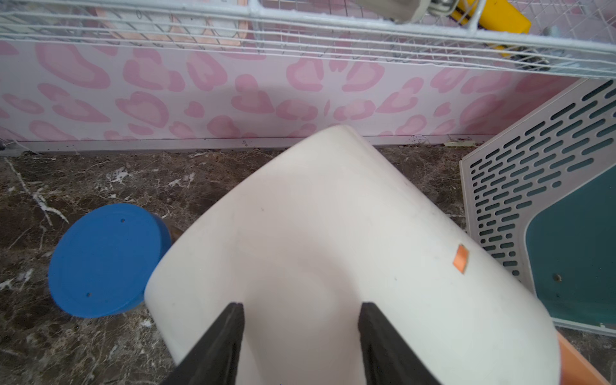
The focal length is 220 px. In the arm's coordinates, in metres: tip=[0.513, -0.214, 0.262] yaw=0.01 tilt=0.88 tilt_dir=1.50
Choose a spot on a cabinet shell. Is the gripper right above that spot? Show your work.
Cabinet shell: pixel (333, 217)
Going straight down, the gripper lands at: (300, 313)
Offset right in the image: about 0.017 m
Offset up in the image: about 0.044 m
Image right, in the arm's axes = (cos(yaw), sin(yaw)) = (cos(0.01), sin(0.01)) = (1.000, 0.010)
Image up, in the arm's axes = (-sin(yaw), cos(yaw)) = (-0.010, 1.000)
Move = offset right * image right + offset up * image up = 0.017 * (1.000, 0.010) + 0.044 * (-0.010, 1.000) = (0.017, 0.044) m
Goal = tip + move = (0.513, -0.214) + (0.017, 0.044) = (0.530, -0.170) m
Length of the move = sqrt(0.017^2 + 0.044^2) = 0.047 m
Lined up (within 0.02 m)? 0.047 >= 0.02, so no
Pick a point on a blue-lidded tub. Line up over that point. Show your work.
Blue-lidded tub: pixel (103, 260)
Going straight down, the gripper lands at: (300, 313)
Offset right in the image: about -0.123 m
Offset up in the image: about 0.026 m
Image right, in the arm's axes = (cos(yaw), sin(yaw)) = (cos(0.01), sin(0.01)) = (1.000, 0.010)
Image up, in the arm's axes = (-sin(yaw), cos(yaw)) = (-0.010, 1.000)
Move = offset right * image right + offset up * image up = -0.123 * (1.000, 0.010) + 0.026 * (-0.010, 1.000) = (-0.123, 0.025) m
Goal = tip + move = (0.513, -0.214) + (-0.123, 0.025) = (0.390, -0.189) m
Length of the move = sqrt((-0.123)^2 + 0.025^2) = 0.126 m
Already lined up (within 0.02 m)? 0.126 >= 0.02, so no
